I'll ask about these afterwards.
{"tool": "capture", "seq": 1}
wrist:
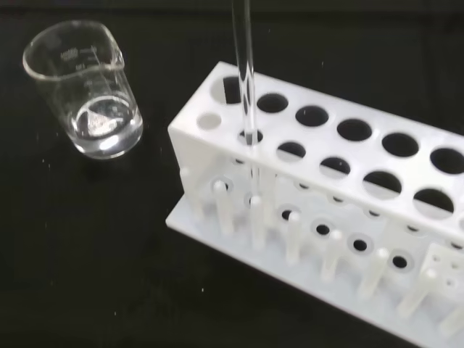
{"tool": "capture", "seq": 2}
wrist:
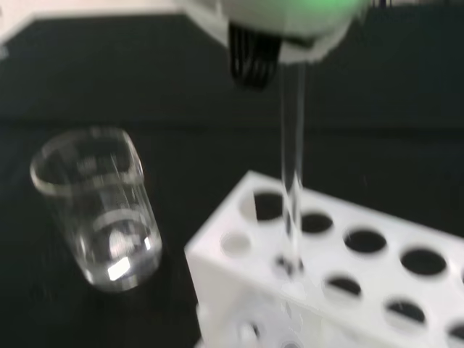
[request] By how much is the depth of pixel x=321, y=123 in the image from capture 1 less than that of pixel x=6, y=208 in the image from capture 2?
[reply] 5.0 in.
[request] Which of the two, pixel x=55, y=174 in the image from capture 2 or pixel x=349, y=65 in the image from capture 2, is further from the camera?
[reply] Pixel x=349, y=65 in the image from capture 2.
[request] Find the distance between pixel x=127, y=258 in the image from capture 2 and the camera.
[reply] Roughly 12.8 in.
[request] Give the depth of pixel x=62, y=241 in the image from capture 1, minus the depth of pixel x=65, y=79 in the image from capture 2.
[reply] -10.2 in.
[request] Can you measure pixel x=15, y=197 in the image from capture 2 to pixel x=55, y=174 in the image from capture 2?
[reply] Roughly 5.7 in.
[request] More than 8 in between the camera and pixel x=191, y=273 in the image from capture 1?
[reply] Yes.
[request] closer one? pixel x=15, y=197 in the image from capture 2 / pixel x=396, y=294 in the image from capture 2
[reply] Pixel x=396, y=294 in the image from capture 2.
